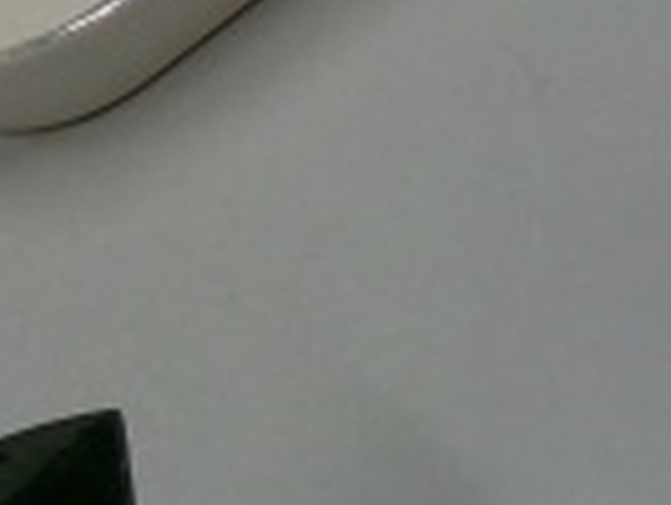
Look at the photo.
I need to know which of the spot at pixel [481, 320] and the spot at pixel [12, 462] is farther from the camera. The spot at pixel [481, 320].
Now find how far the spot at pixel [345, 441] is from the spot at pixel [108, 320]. About 1.5 inches.
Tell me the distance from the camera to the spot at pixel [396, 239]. About 5.7 inches.
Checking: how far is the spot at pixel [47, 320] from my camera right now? About 6.0 inches.
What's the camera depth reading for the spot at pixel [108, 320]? About 5.9 inches.
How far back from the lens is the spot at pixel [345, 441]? About 5.0 inches.
